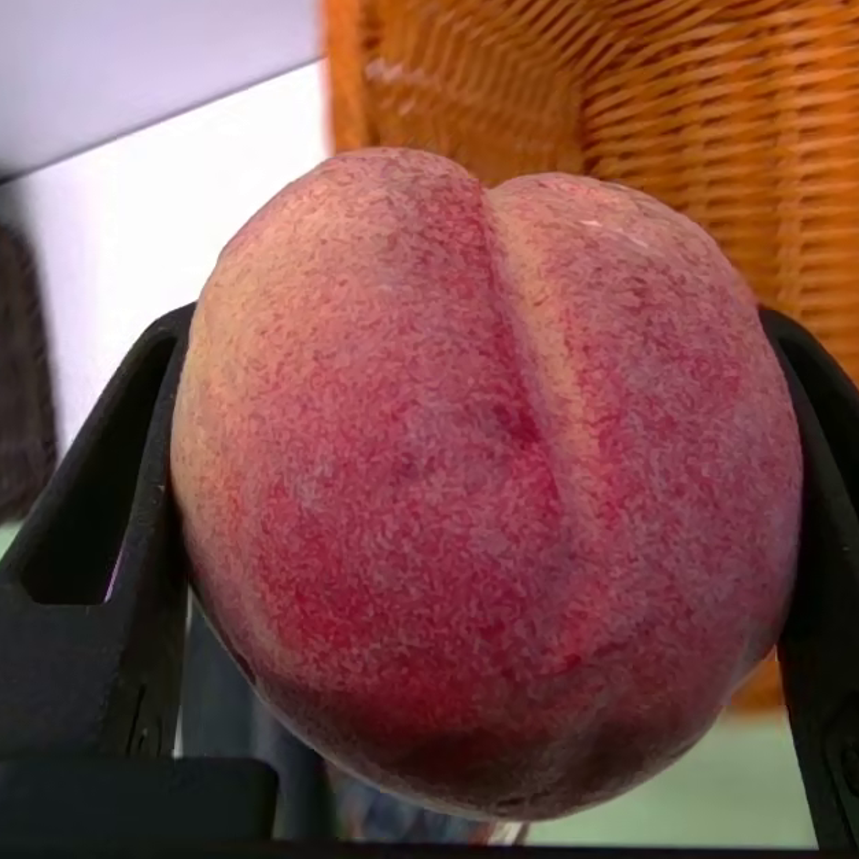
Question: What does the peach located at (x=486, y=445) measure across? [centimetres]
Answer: 6.0 cm

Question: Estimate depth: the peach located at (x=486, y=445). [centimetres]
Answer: 7.4 cm

